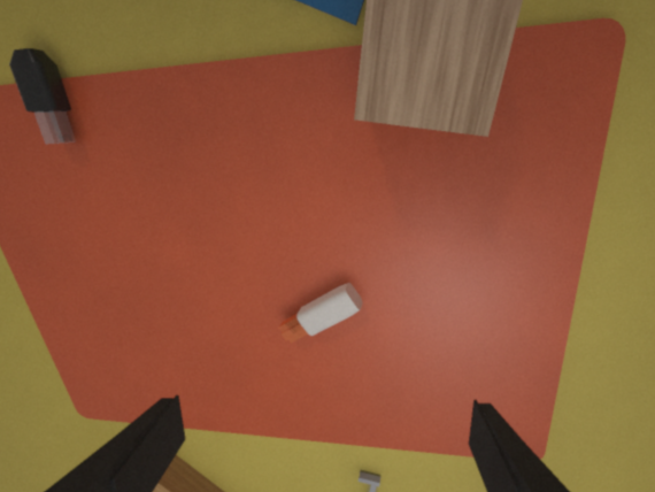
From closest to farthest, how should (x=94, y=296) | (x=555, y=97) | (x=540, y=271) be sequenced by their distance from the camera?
1. (x=555, y=97)
2. (x=540, y=271)
3. (x=94, y=296)

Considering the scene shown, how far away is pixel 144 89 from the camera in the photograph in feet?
0.587

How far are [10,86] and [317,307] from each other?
0.637ft

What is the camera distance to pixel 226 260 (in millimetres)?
200

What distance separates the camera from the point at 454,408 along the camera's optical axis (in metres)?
0.196

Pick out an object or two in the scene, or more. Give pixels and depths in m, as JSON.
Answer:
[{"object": "hex key", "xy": [371, 489], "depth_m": 0.229}, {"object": "plug", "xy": [322, 313], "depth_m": 0.180}, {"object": "block", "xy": [437, 41], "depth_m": 0.105}]

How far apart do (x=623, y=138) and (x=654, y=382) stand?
0.423 ft

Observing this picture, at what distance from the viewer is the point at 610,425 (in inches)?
7.03

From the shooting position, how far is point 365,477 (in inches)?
8.98

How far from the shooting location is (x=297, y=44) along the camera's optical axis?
0.518ft

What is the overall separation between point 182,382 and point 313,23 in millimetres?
228

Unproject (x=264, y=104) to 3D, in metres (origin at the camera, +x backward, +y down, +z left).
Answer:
(-0.167, -0.065, 0.028)

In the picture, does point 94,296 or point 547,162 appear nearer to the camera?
point 547,162

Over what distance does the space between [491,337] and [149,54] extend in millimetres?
220

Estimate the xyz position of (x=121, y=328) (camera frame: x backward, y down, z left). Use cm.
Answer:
(-23.7, 5.5, 13.5)

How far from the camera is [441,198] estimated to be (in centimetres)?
16.0

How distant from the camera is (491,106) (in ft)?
0.348
